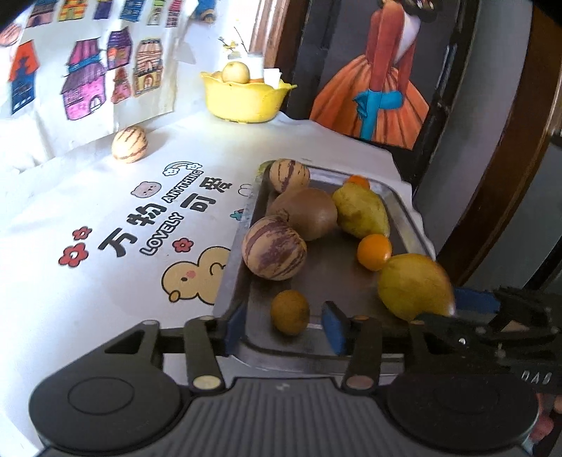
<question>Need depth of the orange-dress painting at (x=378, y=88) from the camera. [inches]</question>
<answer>32.9 in</answer>
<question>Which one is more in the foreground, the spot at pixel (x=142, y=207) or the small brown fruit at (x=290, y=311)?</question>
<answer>the small brown fruit at (x=290, y=311)</answer>
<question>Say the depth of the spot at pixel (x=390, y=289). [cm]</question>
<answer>18.0 cm</answer>
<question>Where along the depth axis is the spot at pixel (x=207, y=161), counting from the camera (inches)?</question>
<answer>13.7 in</answer>
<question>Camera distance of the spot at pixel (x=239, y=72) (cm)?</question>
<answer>40.1 cm</answer>
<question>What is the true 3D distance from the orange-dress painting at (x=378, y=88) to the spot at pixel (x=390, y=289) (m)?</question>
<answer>0.960 m</answer>
